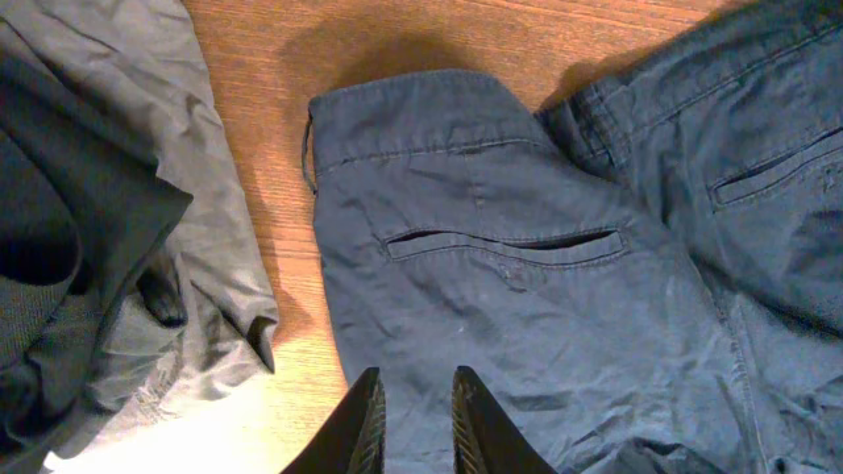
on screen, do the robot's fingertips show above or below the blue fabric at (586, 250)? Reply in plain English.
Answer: The robot's fingertips appear below the blue fabric at (586, 250) in the photo.
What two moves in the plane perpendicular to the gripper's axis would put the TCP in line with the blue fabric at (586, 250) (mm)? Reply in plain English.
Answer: It's 86 mm to the right and 32 mm down in the gripper's frame.
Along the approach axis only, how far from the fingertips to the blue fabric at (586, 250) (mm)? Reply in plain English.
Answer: About 128 mm, forward only.
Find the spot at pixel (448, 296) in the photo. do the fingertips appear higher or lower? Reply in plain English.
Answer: The fingertips are lower in the photo.
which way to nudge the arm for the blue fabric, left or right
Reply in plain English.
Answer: For the blue fabric, it's right.
